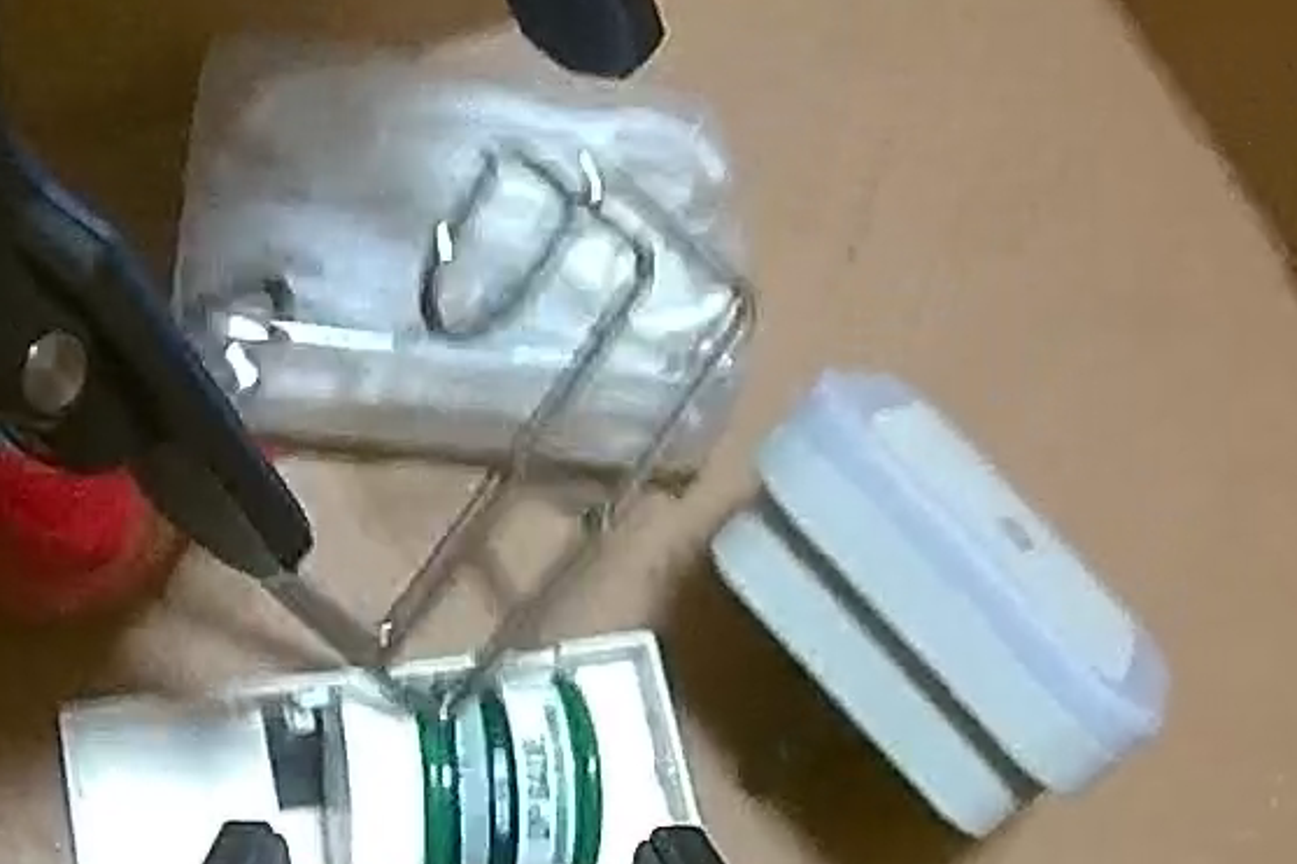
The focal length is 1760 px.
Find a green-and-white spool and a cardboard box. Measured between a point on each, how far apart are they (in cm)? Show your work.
Green-and-white spool: pixel (445, 799), depth: about 20.4 cm
Cardboard box: pixel (1223, 54), depth: about 29.4 cm
Difference in the image plane: about 18.3 cm
Depth difference = 29.4 - 20.4 = 9.0 cm
Distance = sqrt(difference in the image plane^2 + depth difference^2) = sqrt(18.3^2 + 9.0^2) = 20.4 cm
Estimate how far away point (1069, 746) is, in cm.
18.2
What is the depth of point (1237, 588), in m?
0.259
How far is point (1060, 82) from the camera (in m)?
0.302
